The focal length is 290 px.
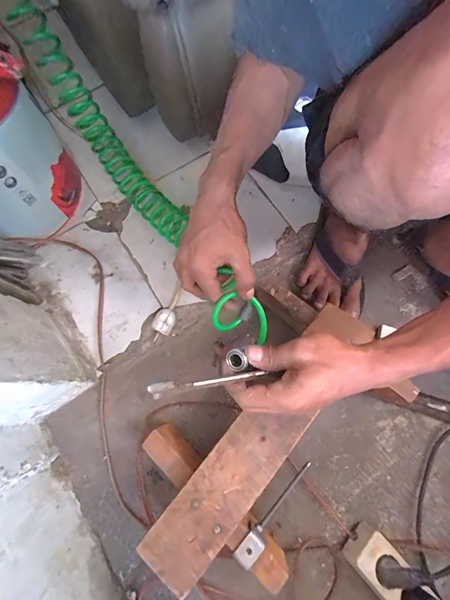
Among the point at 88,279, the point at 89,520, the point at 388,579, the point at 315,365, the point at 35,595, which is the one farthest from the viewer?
the point at 88,279

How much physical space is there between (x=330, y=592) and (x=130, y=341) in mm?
490

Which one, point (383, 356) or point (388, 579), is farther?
point (388, 579)

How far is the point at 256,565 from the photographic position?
0.371 m

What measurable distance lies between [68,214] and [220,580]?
0.684 meters

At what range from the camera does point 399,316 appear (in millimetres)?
547

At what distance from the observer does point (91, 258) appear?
0.558 metres

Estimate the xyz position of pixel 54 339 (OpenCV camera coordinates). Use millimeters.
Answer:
(-270, 63, 459)

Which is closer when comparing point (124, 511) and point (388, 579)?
point (388, 579)

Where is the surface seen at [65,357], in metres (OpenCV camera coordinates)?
(-0.249, 0.089, 0.452)

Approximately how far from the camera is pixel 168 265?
1.849 ft

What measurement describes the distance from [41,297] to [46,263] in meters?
0.067

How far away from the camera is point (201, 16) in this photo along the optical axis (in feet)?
1.265

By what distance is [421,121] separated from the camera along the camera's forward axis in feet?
0.529

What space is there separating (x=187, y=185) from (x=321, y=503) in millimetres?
645

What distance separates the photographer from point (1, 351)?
0.325 meters

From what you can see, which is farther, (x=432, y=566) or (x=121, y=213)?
(x=121, y=213)

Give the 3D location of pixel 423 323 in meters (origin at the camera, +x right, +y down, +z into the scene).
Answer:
(0.187, 0.022, 0.274)

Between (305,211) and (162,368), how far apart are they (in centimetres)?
42.8

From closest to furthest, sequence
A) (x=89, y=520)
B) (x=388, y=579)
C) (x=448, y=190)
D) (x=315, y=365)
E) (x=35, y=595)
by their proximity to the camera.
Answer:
(x=448, y=190) < (x=315, y=365) < (x=35, y=595) < (x=388, y=579) < (x=89, y=520)

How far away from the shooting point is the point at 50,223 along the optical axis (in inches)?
23.66

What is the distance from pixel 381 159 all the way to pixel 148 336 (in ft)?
1.478

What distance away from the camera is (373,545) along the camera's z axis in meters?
0.405
